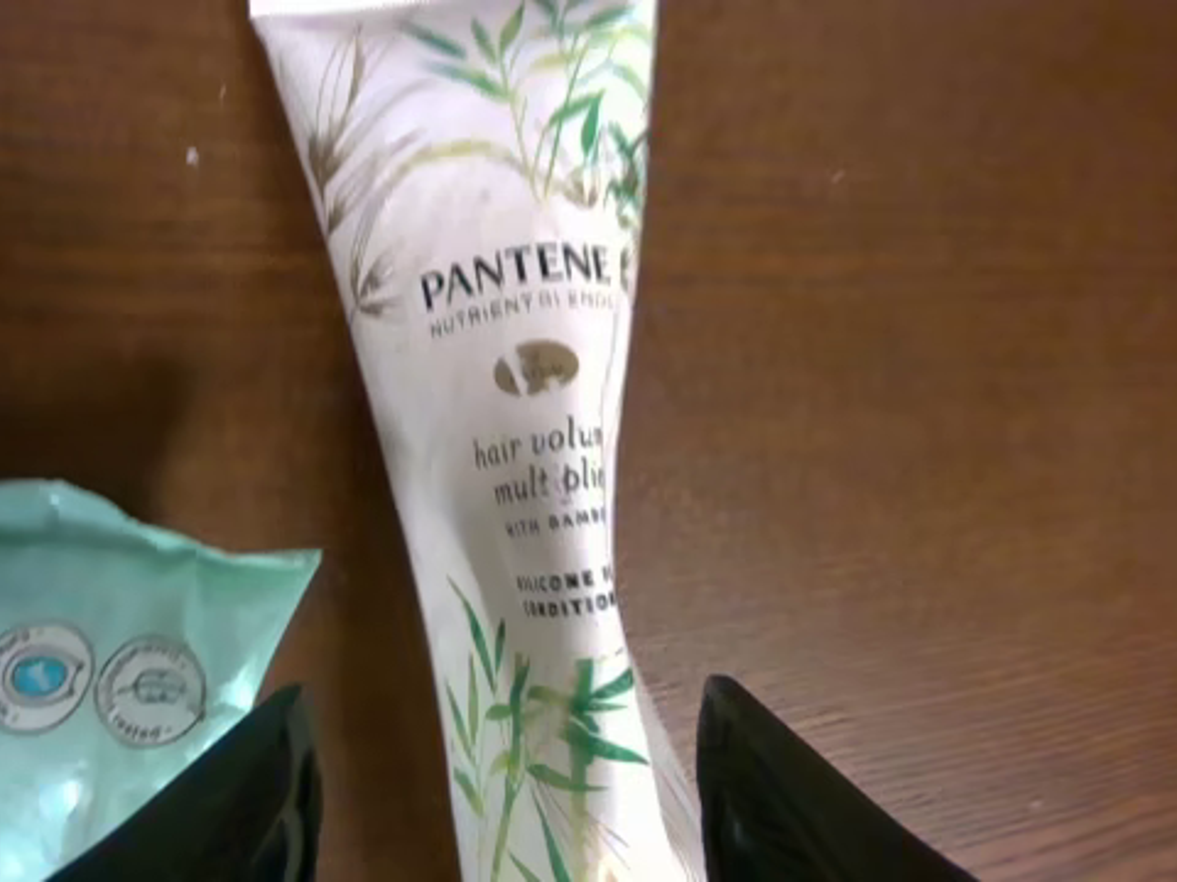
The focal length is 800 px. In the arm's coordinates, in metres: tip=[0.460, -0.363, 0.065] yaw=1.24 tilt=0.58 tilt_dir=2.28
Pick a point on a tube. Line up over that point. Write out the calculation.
Tube: pixel (469, 101)
Where the gripper would land: (425, 647)
Offset right in the image ≈ 0.005 m
Offset up in the image ≈ 0.094 m
Image right, in the arm's axes = (cos(yaw), sin(yaw)) = (cos(1.24), sin(1.24)) = (0.325, 0.946)
Image up, in the arm's axes = (-sin(yaw), cos(yaw)) = (-0.946, 0.325)
Move = offset right · image right + offset up · image up = 0.005 · (0.325, 0.946) + 0.094 · (-0.946, 0.325) = (-0.087, 0.035) m
Goal = tip + move = (0.460, -0.363) + (-0.087, 0.035) = (0.373, -0.328) m
Length of the move = √((-0.087)² + 0.035²) = 0.094 m
Lined up before the move (within 0.02 m)? 0.094 ≥ 0.02, so no
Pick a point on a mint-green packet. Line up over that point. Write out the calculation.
Mint-green packet: pixel (28, 645)
Where the gripper would land: (425, 647)
Offset right in the image ≈ -0.057 m
Offset up in the image ≈ 0.007 m
Image right, in the arm's axes = (cos(yaw), sin(yaw)) = (cos(1.24), sin(1.24)) = (0.325, 0.946)
Image up, in the arm's axes = (-sin(yaw), cos(yaw)) = (-0.946, 0.325)
Move = offset right · image right + offset up · image up = -0.057 · (0.325, 0.946) + 0.007 · (-0.946, 0.325) = (-0.025, -0.052) m
Goal = tip + move = (0.460, -0.363) + (-0.025, -0.052) = (0.435, -0.415) m
Length of the move = √((-0.025)² + (-0.052)²) = 0.058 m
Lined up before the move (within 0.02 m)? 0.058 ≥ 0.02, so no
